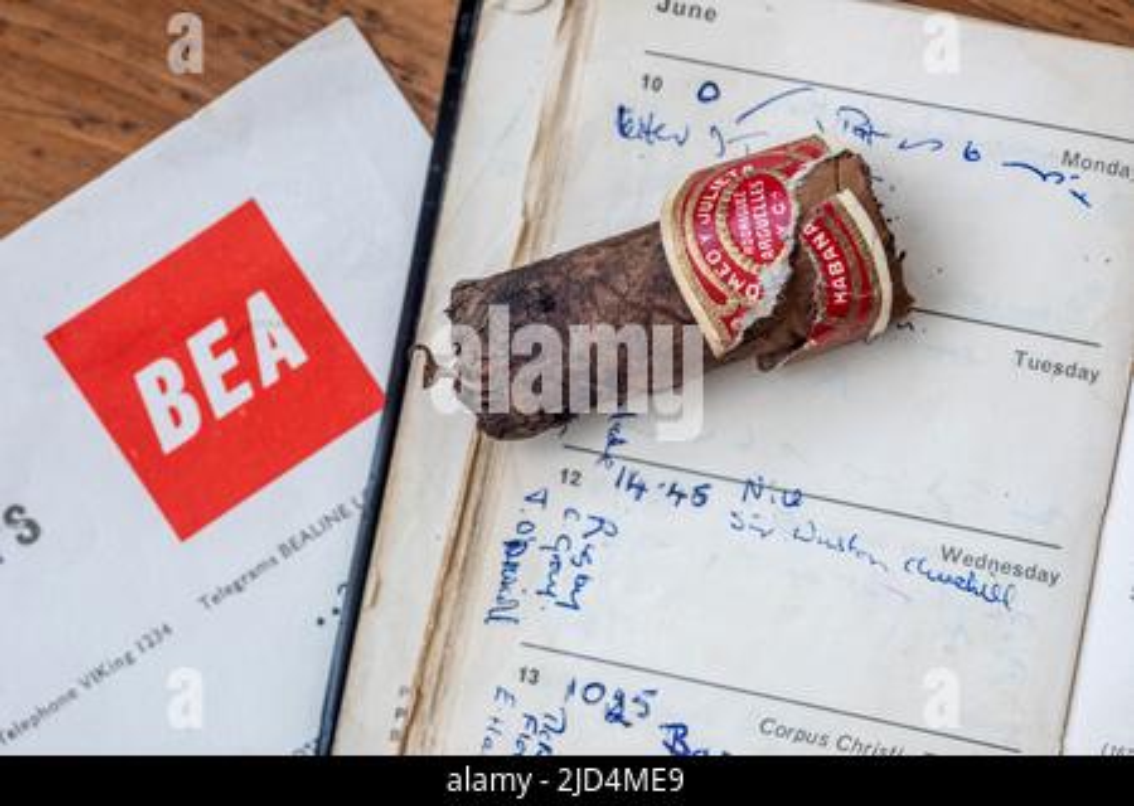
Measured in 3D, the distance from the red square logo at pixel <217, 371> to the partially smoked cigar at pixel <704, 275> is 71 mm.
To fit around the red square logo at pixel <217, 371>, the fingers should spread 34 mm.
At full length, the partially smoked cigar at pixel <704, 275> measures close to 61 mm.
